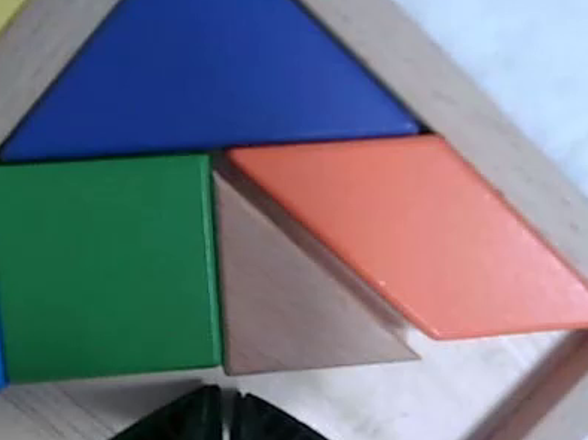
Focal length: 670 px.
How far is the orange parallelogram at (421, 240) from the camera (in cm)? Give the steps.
Physical size ≈ 2.6 cm
Edges: (377, 290), (479, 176)
Apparent size = √((479 − 377)² + (290 − 176)²) = 153 px
Distance = focal length × physical size ÷ apparent size = 670 × 2.6 ÷ 153 = 11.4 cm
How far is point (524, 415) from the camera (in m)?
0.128
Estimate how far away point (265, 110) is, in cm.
10.8
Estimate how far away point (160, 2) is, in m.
0.103
